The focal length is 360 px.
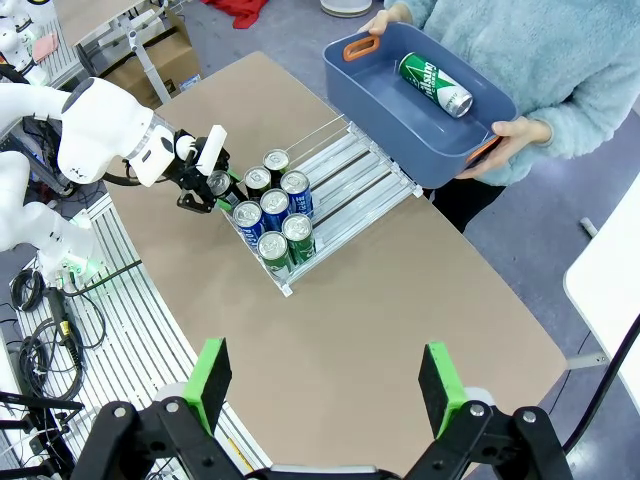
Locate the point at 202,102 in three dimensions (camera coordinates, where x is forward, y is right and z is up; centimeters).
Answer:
(92.0, -32.7, 40.7)

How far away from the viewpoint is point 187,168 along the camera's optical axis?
0.525 meters

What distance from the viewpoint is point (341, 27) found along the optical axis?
2243 mm

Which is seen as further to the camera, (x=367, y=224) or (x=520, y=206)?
(x=520, y=206)

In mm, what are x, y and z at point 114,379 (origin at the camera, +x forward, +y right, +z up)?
(788, -532, -342)

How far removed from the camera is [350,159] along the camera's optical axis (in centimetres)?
81.7

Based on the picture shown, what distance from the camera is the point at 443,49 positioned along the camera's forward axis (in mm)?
566

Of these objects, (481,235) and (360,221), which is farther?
(481,235)

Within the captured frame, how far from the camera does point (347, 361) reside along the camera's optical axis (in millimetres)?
663

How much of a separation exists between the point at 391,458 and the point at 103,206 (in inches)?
40.75

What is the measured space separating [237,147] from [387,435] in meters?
0.729

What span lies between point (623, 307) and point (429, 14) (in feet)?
2.739

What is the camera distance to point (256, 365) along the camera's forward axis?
667 millimetres

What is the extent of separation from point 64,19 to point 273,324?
1.923 metres

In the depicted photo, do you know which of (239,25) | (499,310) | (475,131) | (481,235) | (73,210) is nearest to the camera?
(475,131)

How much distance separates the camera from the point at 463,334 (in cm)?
66.8

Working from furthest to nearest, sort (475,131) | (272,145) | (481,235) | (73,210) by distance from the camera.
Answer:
(73,210) → (481,235) → (272,145) → (475,131)

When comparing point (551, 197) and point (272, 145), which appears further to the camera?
point (551, 197)

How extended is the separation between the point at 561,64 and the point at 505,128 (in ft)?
0.635

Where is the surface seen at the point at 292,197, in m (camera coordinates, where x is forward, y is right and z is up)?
(0.650, -0.049, 0.091)

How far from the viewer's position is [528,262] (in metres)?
1.644

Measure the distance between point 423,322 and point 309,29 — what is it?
2.331 meters

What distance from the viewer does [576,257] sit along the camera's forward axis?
1626 mm
